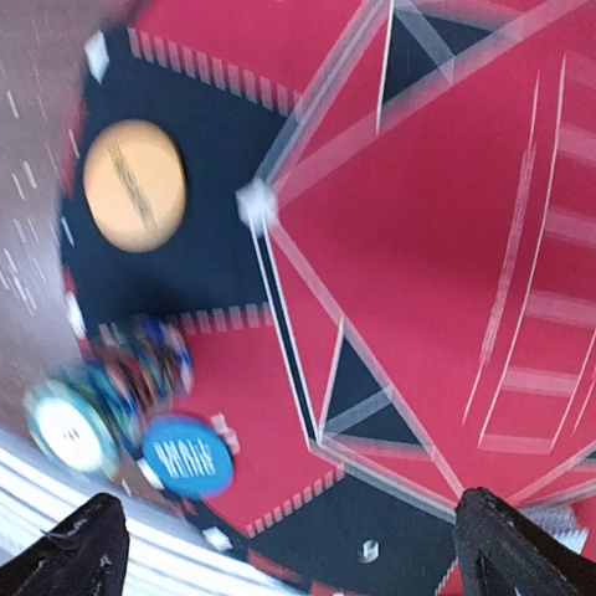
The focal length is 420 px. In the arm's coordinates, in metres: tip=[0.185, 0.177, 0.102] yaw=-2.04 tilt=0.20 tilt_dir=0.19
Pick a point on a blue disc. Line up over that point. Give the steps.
Blue disc: at (185, 452)
Spot straight below the gripper: (314, 365)
Gap right in the image ≈ -0.064 m
Gap up in the image ≈ -0.050 m
Image right, in the arm's axes = (cos(yaw), sin(yaw)) = (cos(-2.04), sin(-2.04)) = (-0.452, -0.892)
Image up, in the arm's axes = (-sin(yaw), cos(yaw)) = (0.892, -0.452)
Move = gap right × image right + gap up × image up = -0.064 × (-0.452, -0.892) + (-0.050) × (0.892, -0.452) = (-0.016, 0.080) m
New position = tip + move = (0.185, 0.177) + (-0.016, 0.080) = (0.169, 0.257) m
Length of the move = √((-0.016)² + 0.080²) = 0.082 m
Lined up already (within 0.02 m)? 0.082 ≥ 0.02, so no
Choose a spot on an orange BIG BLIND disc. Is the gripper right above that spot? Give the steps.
Orange BIG BLIND disc: at (135, 185)
Spot straight below the gripper: (314, 365)
Gap right in the image ≈ -0.076 m
Gap up in the image ≈ 0.081 m
Image right, in the arm's axes = (cos(yaw), sin(yaw)) = (cos(-2.04), sin(-2.04)) = (-0.452, -0.892)
Image up, in the arm's axes = (-sin(yaw), cos(yaw)) = (0.892, -0.452)
Move = gap right × image right + gap up × image up = -0.076 × (-0.452, -0.892) + 0.081 × (0.892, -0.452) = (0.107, 0.031) m
New position = tip + move = (0.185, 0.177) + (0.107, 0.031) = (0.292, 0.208) m
Length of the move = √(0.107² + 0.031²) = 0.111 m
Lined up (within 0.02 m)? 0.111 ≥ 0.02, so no
